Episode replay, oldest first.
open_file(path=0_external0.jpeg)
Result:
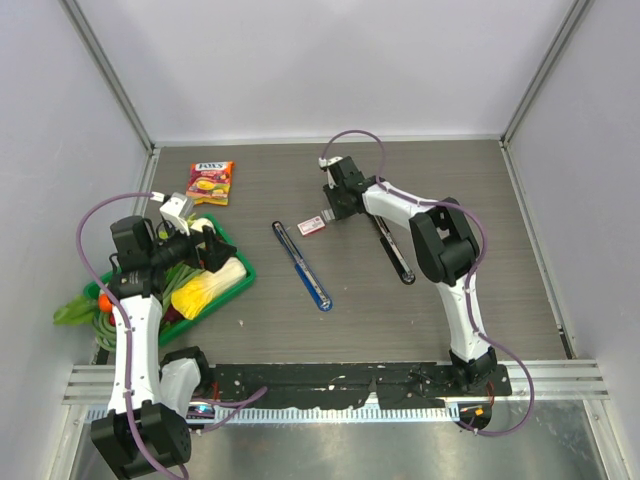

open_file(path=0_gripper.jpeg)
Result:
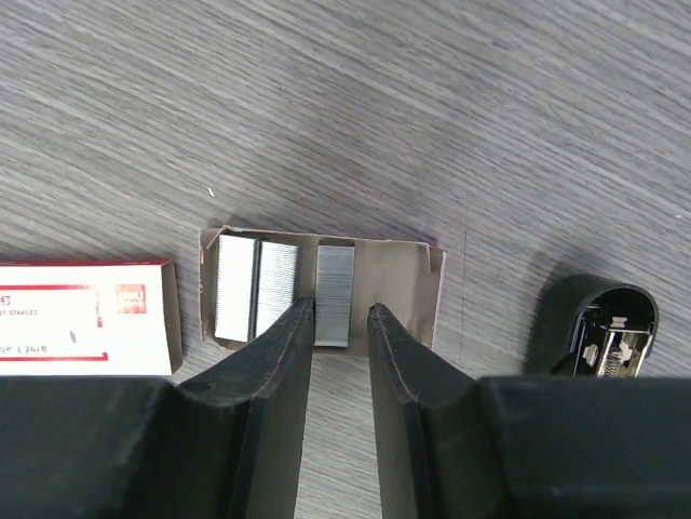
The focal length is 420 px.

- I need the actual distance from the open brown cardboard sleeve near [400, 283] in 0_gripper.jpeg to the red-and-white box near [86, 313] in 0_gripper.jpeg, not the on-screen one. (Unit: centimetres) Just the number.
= 10.4
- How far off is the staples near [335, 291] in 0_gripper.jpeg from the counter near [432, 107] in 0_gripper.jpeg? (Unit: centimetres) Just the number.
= 6.8
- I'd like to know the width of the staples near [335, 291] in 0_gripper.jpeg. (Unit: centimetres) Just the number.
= 1.2
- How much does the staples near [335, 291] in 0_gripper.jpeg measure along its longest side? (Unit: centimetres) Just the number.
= 3.5
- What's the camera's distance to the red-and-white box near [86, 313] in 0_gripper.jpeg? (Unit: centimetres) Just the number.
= 13.8
